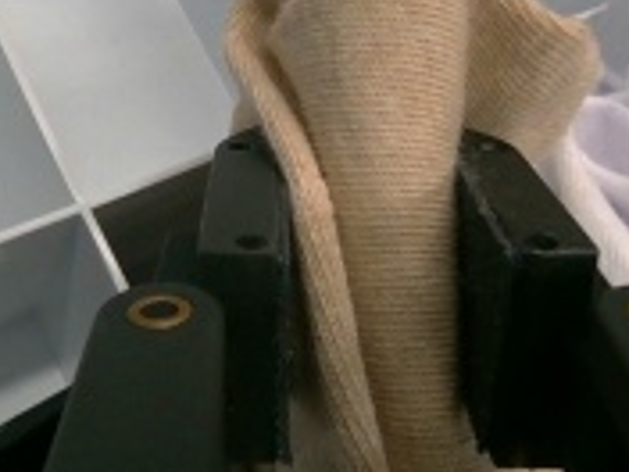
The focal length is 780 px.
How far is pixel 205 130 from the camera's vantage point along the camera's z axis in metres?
0.176

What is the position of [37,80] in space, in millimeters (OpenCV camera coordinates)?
(-60, -34, 163)

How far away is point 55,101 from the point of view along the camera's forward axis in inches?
6.42

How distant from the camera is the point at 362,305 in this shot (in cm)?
8.2

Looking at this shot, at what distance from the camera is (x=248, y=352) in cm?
7.4

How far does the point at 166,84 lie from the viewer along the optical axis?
17.6 centimetres

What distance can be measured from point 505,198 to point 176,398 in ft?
0.131

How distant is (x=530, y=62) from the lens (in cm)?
8.9

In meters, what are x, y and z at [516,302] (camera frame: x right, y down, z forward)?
(0.018, 0.006, 0.072)

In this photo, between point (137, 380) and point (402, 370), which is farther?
point (402, 370)

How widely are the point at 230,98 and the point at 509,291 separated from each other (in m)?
0.122

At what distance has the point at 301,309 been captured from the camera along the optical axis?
0.266ft

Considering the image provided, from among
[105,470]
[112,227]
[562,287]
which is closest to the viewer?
[105,470]

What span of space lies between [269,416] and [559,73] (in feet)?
0.167

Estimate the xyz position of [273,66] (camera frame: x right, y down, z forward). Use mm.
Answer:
(-5, -20, 90)

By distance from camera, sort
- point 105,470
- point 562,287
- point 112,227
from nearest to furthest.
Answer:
1. point 105,470
2. point 562,287
3. point 112,227

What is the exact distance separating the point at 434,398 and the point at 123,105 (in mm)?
113

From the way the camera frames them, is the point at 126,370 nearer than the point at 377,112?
Yes

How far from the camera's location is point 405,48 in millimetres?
80

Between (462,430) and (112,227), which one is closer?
(462,430)

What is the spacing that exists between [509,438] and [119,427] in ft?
0.133

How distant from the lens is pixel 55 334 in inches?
5.55
